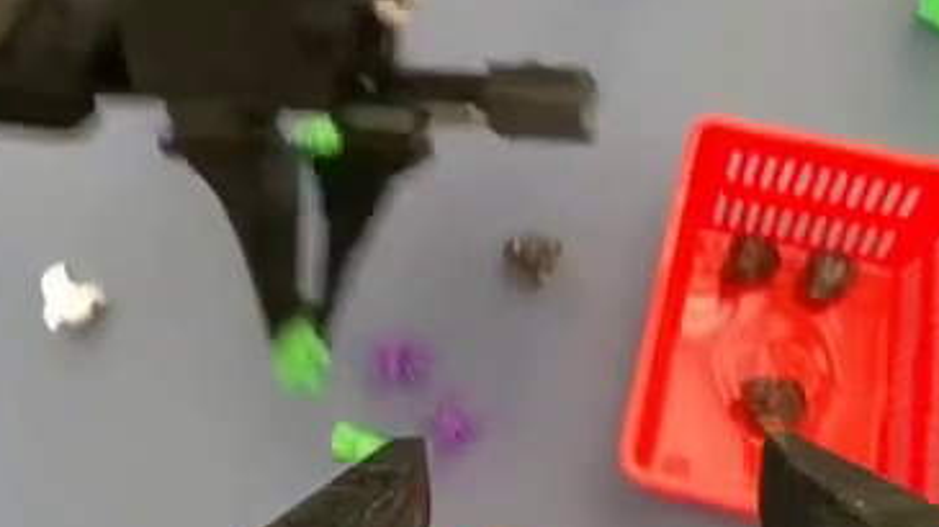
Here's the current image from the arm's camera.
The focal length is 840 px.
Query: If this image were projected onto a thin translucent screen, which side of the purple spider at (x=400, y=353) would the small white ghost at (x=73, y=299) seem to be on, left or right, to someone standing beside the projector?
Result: left
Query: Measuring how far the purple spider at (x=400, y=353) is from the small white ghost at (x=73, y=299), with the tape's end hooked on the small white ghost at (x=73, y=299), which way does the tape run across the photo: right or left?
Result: right
